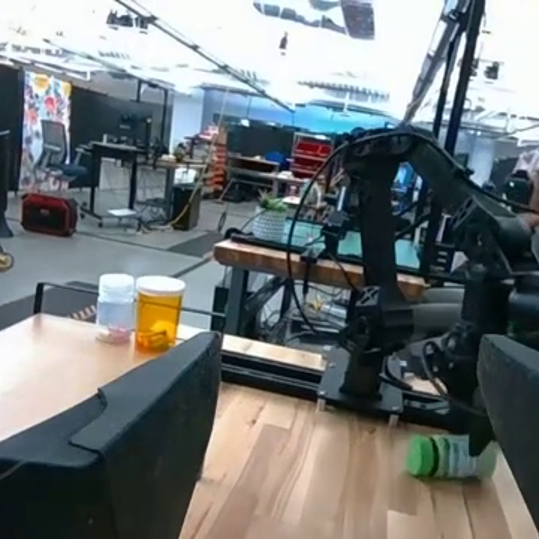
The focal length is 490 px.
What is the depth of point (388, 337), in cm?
71.2
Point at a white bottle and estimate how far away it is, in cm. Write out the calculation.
Pixel: (119, 291)
Endpoints: (115, 274), (115, 343)
Apparent span = 343 - 274 = 69 px
Real span ~ 6.9 cm
Distance from the camera = focal length * real span / apparent span = 490 * 6.9 / 69 = 49.0 cm
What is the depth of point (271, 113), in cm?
547.7
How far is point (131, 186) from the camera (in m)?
5.68
